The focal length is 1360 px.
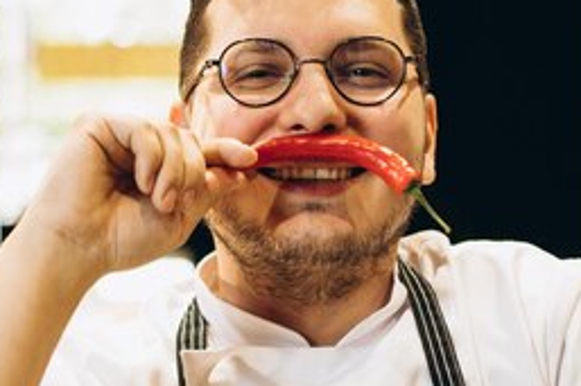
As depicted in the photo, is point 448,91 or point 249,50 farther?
point 448,91

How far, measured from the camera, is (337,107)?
165 centimetres

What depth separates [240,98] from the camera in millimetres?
1665

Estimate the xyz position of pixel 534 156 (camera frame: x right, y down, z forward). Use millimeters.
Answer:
(1193, -174, 6753)

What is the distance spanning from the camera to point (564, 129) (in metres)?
6.81

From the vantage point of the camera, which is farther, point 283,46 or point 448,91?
point 448,91

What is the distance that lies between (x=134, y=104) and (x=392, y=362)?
16.4 feet

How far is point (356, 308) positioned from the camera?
1755mm

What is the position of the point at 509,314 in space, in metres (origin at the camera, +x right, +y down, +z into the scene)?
(0.28, 0.15, 1.72)

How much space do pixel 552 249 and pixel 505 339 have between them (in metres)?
4.99

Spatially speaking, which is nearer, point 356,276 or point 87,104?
point 356,276

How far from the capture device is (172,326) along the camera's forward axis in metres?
1.75

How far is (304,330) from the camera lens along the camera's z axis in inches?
69.6

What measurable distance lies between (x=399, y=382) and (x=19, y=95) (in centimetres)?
548

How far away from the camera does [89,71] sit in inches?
266

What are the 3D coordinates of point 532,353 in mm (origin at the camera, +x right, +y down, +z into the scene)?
(297, 198, 1680)

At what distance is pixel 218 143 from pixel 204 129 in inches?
5.9

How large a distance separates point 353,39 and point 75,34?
532 cm

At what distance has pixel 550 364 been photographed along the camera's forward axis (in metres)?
1.69

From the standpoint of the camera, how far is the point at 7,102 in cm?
689

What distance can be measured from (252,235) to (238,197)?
5cm
